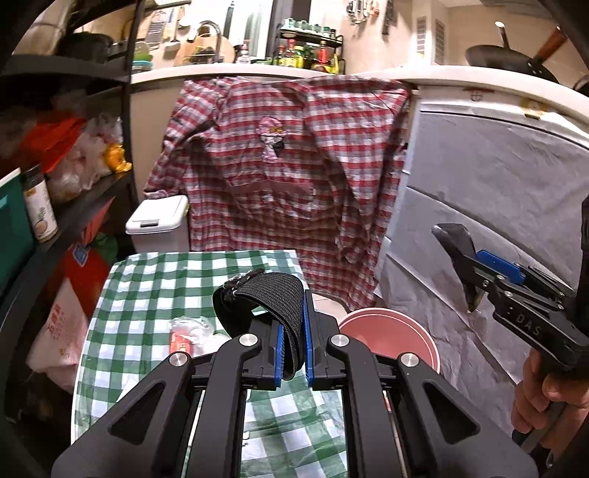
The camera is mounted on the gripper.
| closer to camera (point column 314, row 316 vs point column 477, row 249) | Point column 314, row 316. |
| Euclidean distance point column 405, row 209 to point column 398, row 335 | 31.3 cm. |
| point column 398, row 335 depth from viewpoint | 47.1 cm. |
| less depth (point column 405, row 209 vs point column 272, row 53) | Point column 405, row 209. |
| point column 193, row 373 z-depth | 6.5 cm. |
